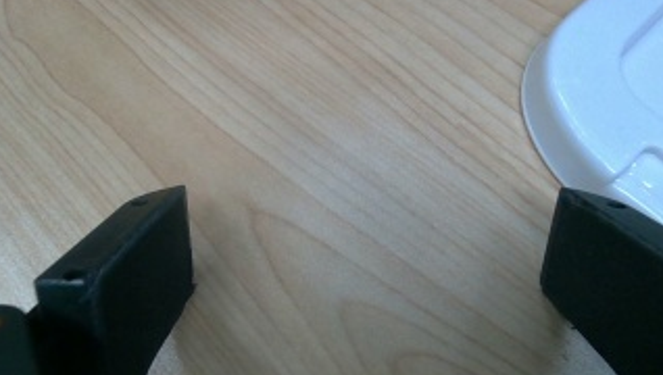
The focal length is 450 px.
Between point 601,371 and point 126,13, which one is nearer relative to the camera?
point 601,371

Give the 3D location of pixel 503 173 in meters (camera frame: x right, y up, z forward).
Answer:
(0.043, 0.003, 0.115)

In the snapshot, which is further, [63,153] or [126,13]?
[126,13]

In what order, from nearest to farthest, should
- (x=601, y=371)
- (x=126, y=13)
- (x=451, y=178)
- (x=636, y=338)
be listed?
(x=636, y=338), (x=601, y=371), (x=451, y=178), (x=126, y=13)

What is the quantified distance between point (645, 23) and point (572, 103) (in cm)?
4.0

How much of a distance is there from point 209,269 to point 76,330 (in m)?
0.042

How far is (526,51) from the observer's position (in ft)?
0.444

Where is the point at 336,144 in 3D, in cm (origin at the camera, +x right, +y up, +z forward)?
(0.1, 1.1, 11.9)

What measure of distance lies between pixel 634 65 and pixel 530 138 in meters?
0.035

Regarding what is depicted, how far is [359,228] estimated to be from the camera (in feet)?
0.352

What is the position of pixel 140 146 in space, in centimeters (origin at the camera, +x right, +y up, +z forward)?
(-5.0, 1.1, 11.8)

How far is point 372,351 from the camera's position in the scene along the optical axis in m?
0.094

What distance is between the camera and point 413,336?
0.095m

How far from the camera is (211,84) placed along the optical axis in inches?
5.04

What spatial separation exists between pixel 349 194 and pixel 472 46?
0.062 m

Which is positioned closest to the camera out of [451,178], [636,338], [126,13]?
[636,338]

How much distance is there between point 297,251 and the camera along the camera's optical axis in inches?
4.11

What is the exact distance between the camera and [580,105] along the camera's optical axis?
11.1 centimetres

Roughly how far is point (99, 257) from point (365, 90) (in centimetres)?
8.5

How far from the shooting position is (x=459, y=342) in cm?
9.5

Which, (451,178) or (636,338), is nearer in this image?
(636,338)

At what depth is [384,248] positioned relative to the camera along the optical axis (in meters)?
0.105
